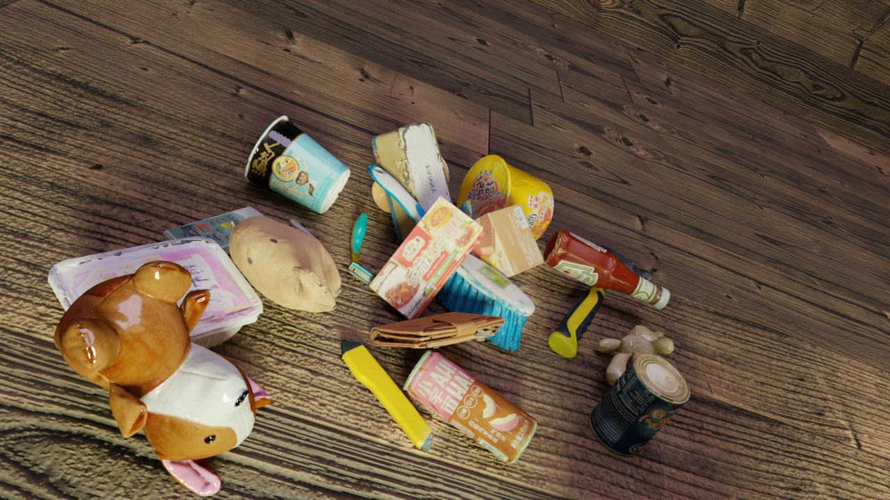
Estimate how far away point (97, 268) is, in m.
0.626
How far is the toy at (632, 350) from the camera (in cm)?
88.7
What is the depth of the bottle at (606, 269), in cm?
99.0
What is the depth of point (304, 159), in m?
0.863
